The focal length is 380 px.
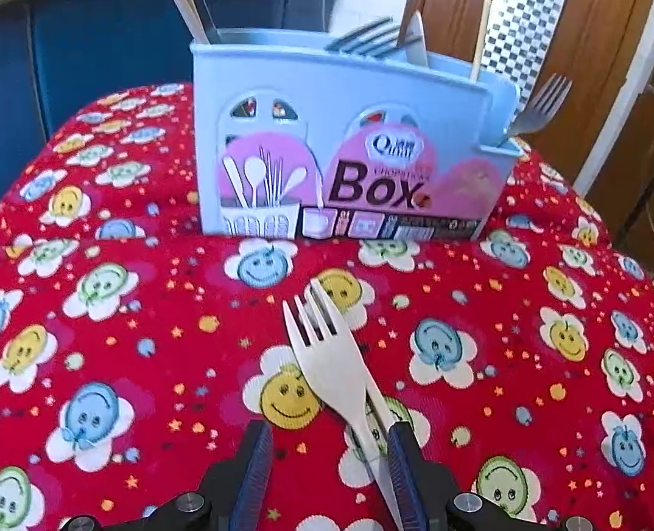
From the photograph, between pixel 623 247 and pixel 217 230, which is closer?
pixel 217 230

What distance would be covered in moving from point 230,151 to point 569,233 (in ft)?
1.04

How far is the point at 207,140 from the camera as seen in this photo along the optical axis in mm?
173

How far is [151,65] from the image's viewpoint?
682 mm

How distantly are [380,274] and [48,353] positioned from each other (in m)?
0.17

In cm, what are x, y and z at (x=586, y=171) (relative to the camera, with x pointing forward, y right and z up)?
(124.5, 104.3, 43.6)

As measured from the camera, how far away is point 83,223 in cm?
21.9

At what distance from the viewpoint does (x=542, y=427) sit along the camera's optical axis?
14.1 cm

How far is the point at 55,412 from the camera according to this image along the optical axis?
11.8cm

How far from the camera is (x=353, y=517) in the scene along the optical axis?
108 millimetres

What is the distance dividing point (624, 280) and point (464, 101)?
218 mm

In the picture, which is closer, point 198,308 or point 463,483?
point 463,483

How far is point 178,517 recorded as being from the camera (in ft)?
0.21

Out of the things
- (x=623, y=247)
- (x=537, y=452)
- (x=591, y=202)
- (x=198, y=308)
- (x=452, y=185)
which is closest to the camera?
(x=537, y=452)

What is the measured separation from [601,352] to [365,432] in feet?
0.53

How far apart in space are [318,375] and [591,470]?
139mm

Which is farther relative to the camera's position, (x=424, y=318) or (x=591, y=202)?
(x=591, y=202)

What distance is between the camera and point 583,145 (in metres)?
1.21

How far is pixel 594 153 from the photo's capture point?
1.20 metres

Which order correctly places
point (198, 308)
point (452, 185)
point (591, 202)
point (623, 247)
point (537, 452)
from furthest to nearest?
point (591, 202)
point (623, 247)
point (452, 185)
point (198, 308)
point (537, 452)

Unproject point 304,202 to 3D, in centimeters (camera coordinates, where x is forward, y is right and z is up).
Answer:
(20.1, -1.2, 3.4)

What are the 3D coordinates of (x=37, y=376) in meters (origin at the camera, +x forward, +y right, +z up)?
(0.127, -0.131, -0.042)

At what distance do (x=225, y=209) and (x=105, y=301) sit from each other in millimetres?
80
